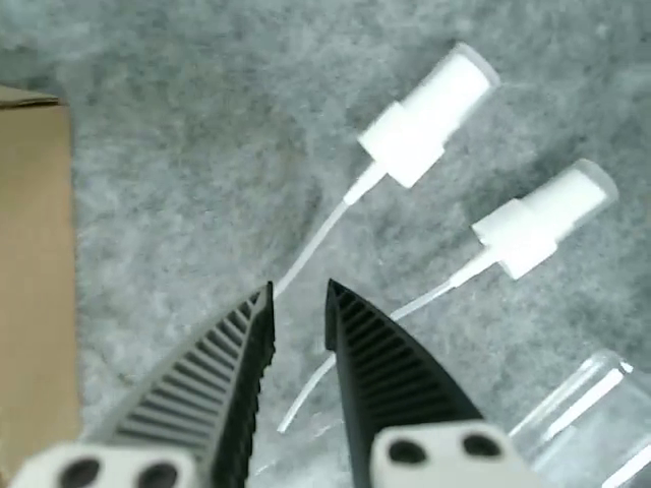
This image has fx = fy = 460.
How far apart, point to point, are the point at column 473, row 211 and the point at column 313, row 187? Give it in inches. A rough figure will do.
2 inches.
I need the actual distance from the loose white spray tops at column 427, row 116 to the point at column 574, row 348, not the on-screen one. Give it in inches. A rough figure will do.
4 inches.
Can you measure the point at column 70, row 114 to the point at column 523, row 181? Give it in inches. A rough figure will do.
6 inches.
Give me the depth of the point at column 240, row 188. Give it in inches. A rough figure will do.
6 inches.
